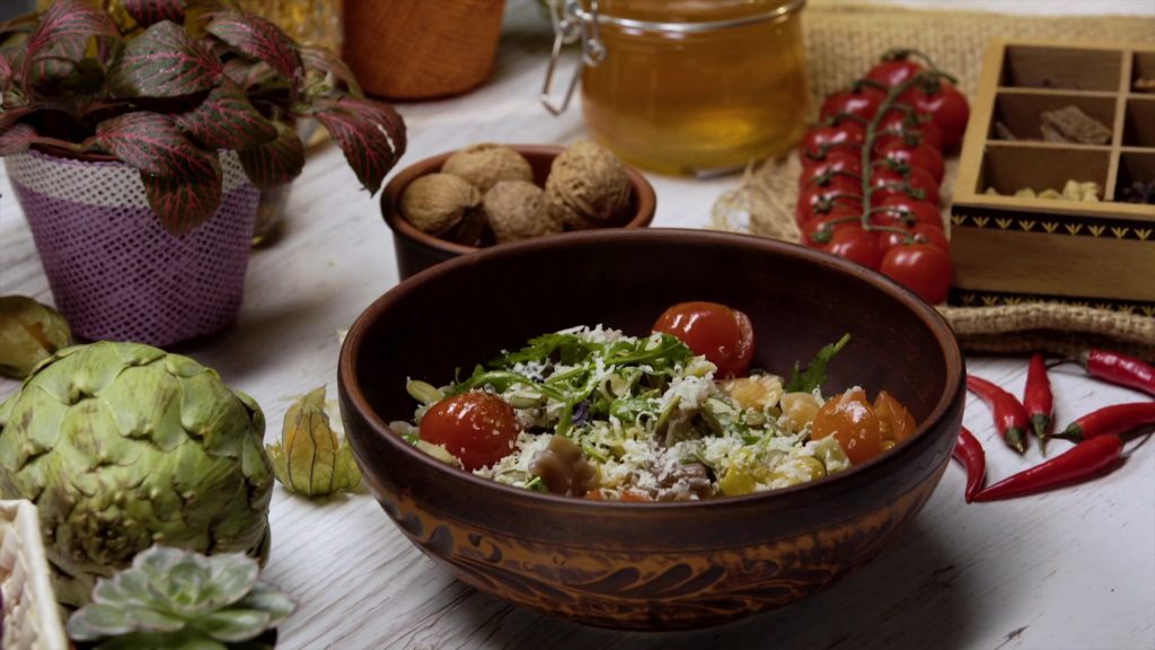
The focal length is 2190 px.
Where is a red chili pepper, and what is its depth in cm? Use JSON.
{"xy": [1058, 468], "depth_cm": 80.8}
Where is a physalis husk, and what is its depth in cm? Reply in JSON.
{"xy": [311, 451], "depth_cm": 79.0}
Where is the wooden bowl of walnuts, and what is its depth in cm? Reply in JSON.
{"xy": [509, 199], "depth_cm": 89.9}
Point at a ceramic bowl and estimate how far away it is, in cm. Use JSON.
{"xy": [647, 535], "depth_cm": 64.6}
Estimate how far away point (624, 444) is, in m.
0.728
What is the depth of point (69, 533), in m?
0.689
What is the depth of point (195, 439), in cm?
70.7
